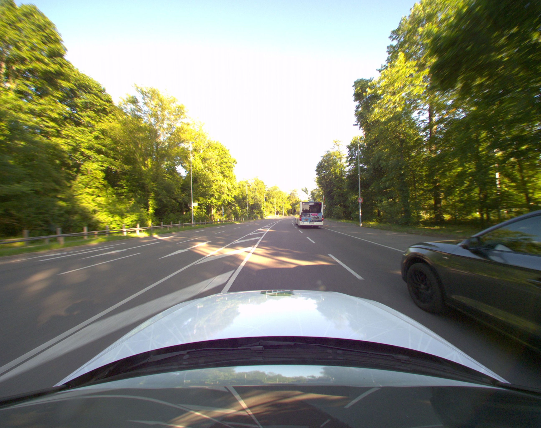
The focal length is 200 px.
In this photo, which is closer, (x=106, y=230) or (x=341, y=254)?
(x=341, y=254)

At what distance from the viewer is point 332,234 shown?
15574 millimetres

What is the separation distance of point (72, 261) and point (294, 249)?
848 centimetres

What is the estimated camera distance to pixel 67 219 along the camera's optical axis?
16.0 m

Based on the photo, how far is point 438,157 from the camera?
14473 mm

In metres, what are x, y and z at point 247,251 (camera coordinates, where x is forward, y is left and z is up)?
(8.83, 1.19, -1.65)

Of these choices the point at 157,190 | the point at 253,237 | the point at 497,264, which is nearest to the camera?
the point at 497,264

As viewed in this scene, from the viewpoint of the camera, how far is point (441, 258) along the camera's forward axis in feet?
9.27

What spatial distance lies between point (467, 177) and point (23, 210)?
30253 mm

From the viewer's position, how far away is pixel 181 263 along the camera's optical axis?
268 inches

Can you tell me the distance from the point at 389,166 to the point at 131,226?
1005 inches

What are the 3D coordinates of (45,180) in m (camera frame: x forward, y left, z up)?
(15.35, 17.34, 2.41)

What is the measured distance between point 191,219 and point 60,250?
21.6 metres

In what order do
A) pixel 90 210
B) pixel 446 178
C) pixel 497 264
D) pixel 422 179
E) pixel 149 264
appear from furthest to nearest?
pixel 446 178, pixel 422 179, pixel 90 210, pixel 149 264, pixel 497 264

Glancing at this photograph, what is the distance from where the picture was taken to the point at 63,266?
6.57m

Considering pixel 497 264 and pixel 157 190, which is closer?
pixel 497 264

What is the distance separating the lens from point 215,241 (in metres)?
12.5

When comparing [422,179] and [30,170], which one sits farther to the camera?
[422,179]

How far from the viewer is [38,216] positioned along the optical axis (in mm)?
13491

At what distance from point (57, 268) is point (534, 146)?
2079 cm

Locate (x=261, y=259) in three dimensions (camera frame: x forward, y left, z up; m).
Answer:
(7.19, 0.47, -1.63)

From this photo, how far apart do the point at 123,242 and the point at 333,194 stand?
40.1m

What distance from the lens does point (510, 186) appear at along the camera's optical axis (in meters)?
14.4
